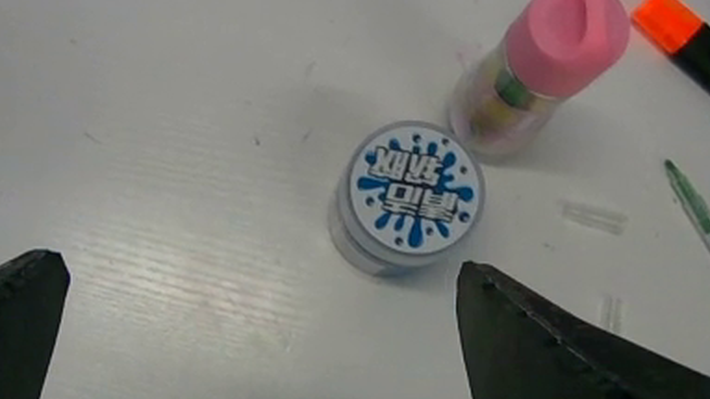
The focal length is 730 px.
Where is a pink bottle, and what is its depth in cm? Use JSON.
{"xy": [571, 32], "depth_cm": 28.0}
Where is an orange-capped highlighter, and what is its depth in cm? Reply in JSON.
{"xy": [662, 17], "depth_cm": 40.8}
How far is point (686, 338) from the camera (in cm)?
38.1
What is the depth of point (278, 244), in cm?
38.4
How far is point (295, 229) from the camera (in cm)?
38.6
